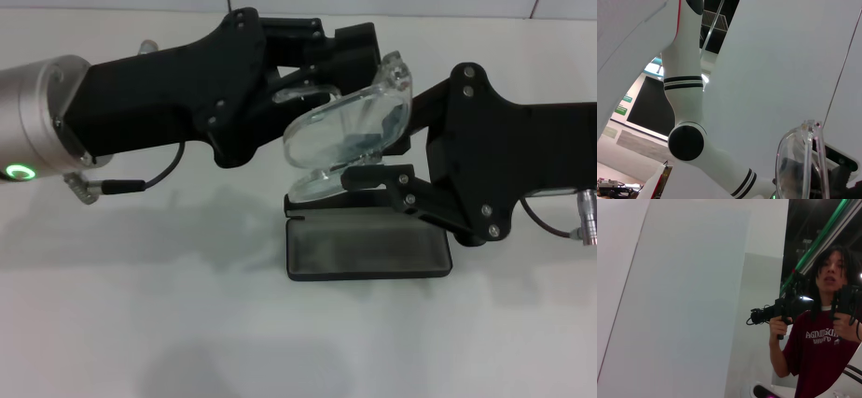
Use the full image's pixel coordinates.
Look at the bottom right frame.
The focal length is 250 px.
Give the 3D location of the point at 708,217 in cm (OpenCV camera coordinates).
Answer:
(-7.0, -31.9, 98.3)

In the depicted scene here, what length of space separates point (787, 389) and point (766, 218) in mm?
1456

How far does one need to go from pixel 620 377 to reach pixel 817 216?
4.73 m

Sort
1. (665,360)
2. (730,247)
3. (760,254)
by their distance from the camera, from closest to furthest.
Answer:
(665,360), (730,247), (760,254)

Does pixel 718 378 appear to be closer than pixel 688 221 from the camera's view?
Yes

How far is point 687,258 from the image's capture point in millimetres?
924

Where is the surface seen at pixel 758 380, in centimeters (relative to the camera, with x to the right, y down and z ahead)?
(23.8, 59.3, 186.3)

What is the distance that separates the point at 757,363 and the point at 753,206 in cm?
142.5

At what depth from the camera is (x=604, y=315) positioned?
76.0 cm

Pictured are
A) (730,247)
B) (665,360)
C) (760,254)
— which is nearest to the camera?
(665,360)

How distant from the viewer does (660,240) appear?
0.93 meters

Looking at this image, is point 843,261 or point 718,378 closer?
point 718,378

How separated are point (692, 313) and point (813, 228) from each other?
472.1 centimetres

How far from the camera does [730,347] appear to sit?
33.90 inches

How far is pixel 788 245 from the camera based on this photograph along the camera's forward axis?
18.501 ft

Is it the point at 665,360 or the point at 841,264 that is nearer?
the point at 665,360

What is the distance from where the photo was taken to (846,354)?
97.6 centimetres

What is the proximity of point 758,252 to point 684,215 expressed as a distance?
127.2cm

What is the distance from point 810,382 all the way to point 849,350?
0.658ft

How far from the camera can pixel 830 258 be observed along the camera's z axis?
1.08m

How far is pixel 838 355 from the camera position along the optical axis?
992 millimetres

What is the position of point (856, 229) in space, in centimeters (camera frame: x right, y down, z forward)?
(213.3, -115.3, 417.7)

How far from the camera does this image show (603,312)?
752 mm
